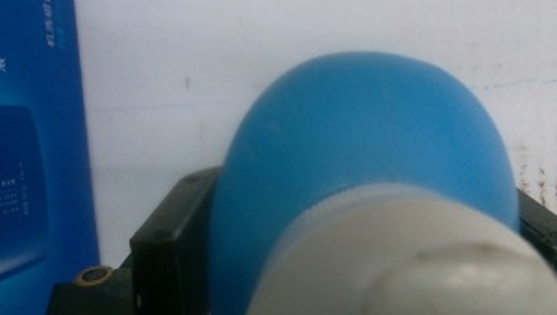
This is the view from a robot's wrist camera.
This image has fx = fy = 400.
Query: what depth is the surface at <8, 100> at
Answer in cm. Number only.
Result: 16.8
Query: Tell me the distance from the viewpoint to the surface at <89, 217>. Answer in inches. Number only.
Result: 8.9
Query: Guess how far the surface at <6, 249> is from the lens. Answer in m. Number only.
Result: 0.161
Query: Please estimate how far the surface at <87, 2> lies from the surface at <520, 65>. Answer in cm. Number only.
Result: 23.4
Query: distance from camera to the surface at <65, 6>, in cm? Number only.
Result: 21.5
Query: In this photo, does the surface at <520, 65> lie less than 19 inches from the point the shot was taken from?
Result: yes
